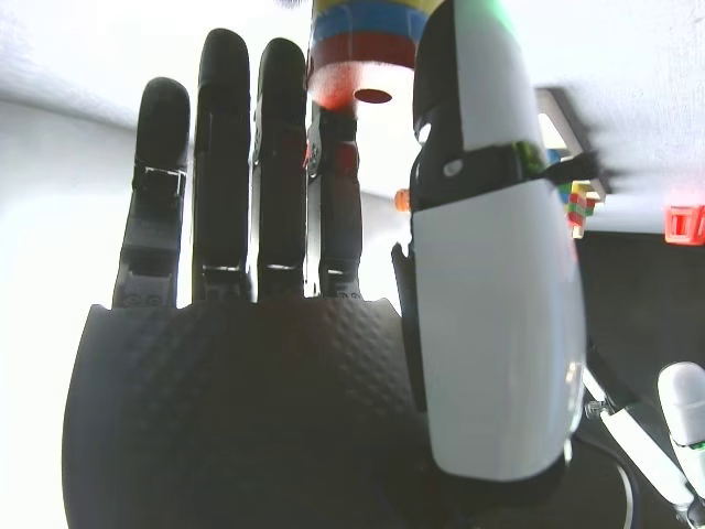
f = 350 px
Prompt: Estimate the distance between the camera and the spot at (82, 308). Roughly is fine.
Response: 12 inches

